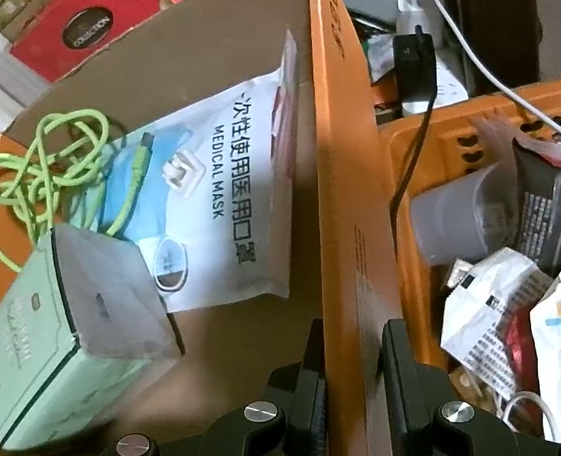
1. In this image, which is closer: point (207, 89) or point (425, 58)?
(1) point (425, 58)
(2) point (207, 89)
(2) point (207, 89)
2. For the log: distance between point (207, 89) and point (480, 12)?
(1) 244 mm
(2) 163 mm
(1) 244 mm
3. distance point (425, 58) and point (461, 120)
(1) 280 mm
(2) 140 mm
(2) 140 mm
